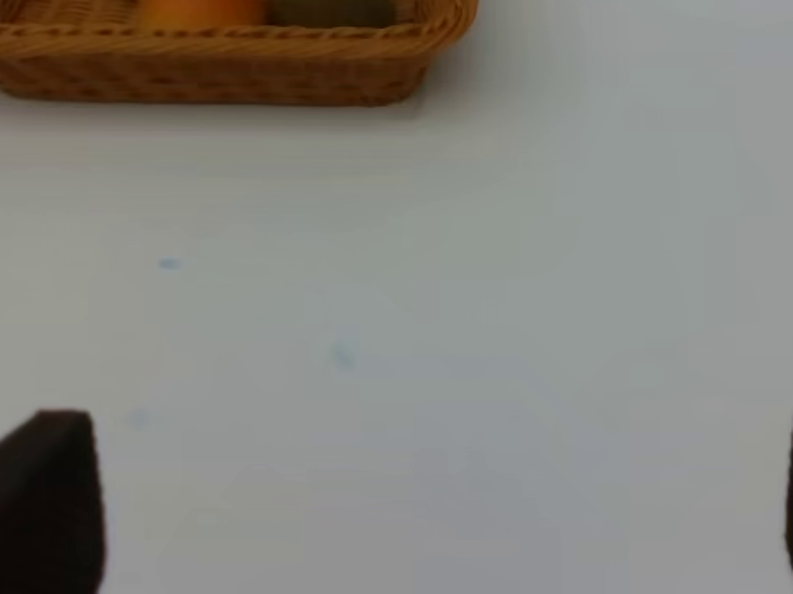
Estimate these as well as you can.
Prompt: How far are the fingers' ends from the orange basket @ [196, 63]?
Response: 370 mm.

